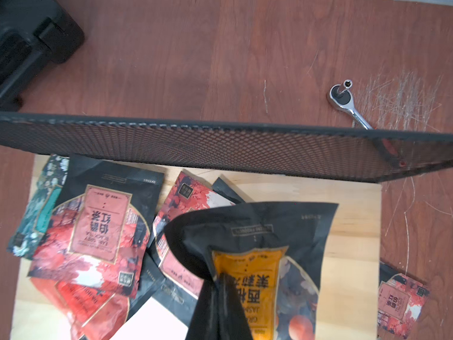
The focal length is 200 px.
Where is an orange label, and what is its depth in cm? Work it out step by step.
Position in the image: (95, 239)
Opposite edges: (78, 217), (122, 228)
Size in pixels = √((122 - 78)² + (228 - 217)²) = 45 px
Real size ≈ 3.5 cm
Depth = focal length · real size / size in pixels = 200 · 3.5 / 45 = 15.6 cm
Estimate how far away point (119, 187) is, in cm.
15.7
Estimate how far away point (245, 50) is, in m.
0.346
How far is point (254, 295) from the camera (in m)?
0.091
